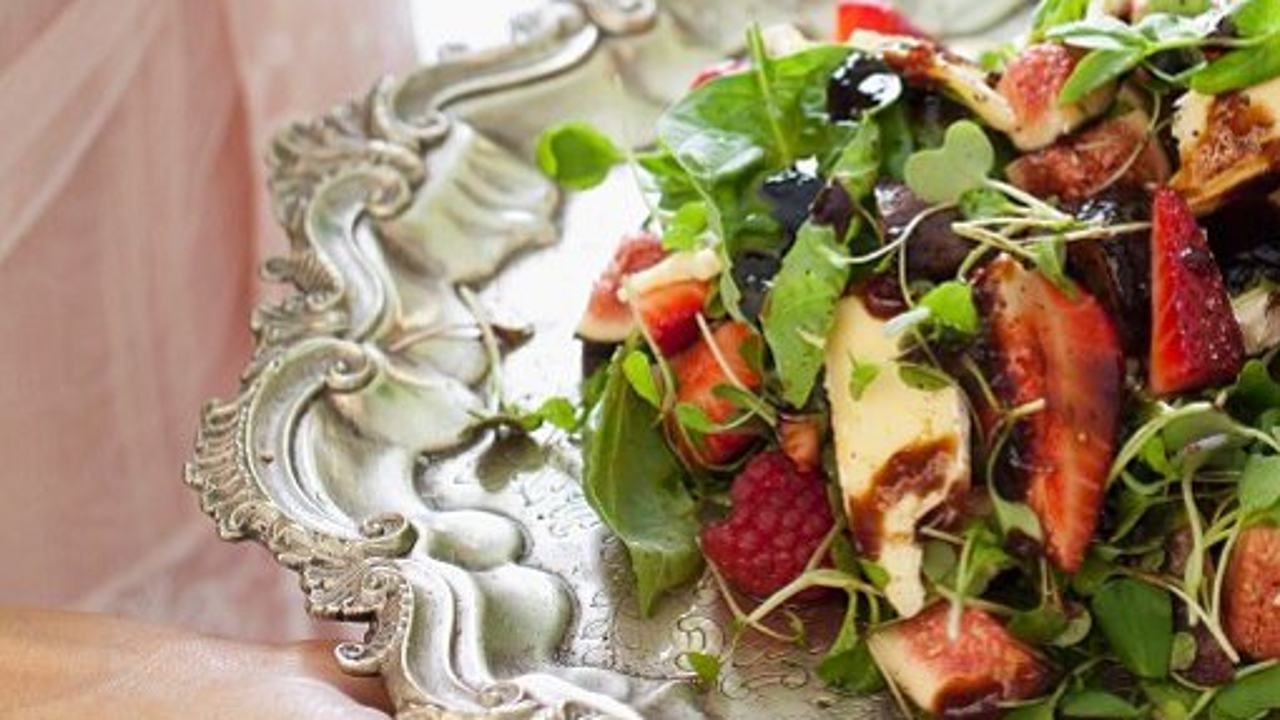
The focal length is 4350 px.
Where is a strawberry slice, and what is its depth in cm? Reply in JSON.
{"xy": [1052, 397], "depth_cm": 60.6}
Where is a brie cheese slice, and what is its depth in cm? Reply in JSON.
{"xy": [892, 447], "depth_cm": 60.2}
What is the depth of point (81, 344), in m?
0.701
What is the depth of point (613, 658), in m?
0.606
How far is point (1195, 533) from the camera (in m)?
0.605
